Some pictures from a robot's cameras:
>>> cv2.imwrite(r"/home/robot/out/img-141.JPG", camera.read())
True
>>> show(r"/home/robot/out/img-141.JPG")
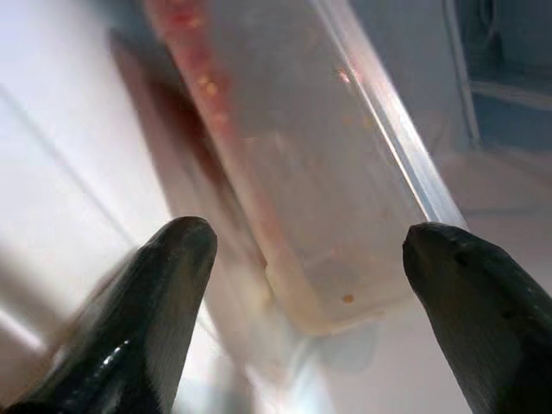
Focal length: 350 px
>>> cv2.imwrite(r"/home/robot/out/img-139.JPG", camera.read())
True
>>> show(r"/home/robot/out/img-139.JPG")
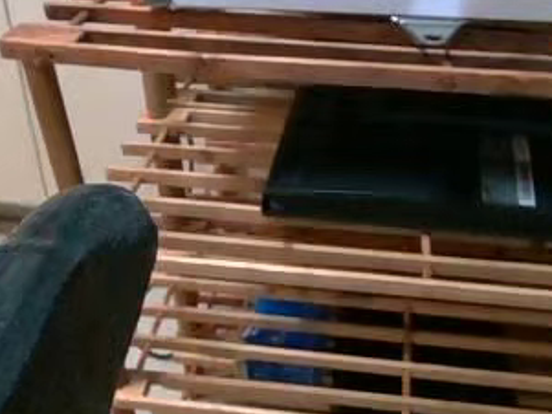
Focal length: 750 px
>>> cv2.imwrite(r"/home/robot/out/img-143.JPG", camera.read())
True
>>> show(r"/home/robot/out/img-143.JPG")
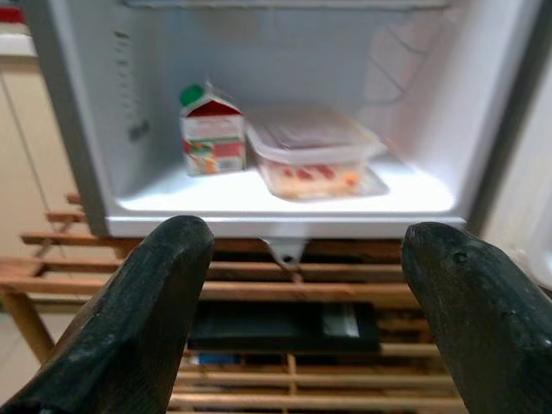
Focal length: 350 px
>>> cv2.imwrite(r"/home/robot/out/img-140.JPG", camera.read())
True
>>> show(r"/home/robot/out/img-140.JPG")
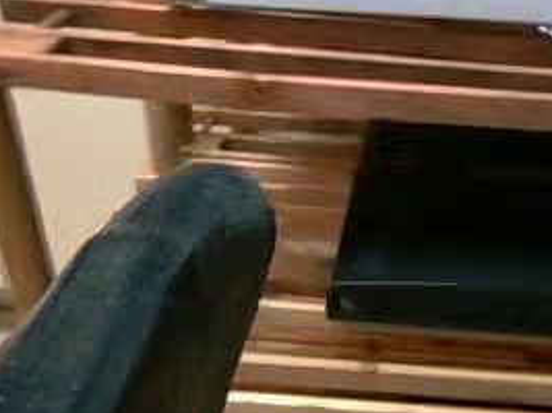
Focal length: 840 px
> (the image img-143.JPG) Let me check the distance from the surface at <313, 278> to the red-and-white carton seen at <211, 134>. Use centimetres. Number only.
19.8
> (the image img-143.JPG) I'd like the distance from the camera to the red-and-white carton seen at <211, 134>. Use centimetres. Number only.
40.6
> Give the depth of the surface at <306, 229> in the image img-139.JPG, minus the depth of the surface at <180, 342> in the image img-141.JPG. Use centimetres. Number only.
57.8
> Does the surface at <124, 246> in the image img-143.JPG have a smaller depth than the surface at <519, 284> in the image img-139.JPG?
Yes.
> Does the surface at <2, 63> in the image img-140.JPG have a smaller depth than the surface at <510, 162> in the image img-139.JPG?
Yes.
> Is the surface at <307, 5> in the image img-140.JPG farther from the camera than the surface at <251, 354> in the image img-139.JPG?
No.
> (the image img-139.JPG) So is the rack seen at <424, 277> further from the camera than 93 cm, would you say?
No.
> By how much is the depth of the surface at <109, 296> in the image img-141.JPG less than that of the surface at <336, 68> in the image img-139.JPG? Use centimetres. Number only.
41.8
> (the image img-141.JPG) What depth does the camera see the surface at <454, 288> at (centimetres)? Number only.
7.7
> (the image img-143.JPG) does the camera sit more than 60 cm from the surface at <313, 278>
No.
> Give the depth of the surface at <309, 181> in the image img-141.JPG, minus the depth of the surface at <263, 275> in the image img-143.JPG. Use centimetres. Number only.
-23.2
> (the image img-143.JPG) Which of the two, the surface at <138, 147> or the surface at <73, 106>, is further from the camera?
surface at <138, 147>
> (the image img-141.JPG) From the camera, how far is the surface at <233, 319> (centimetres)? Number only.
12.9
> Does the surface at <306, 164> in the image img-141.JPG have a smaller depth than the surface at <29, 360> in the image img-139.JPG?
No.
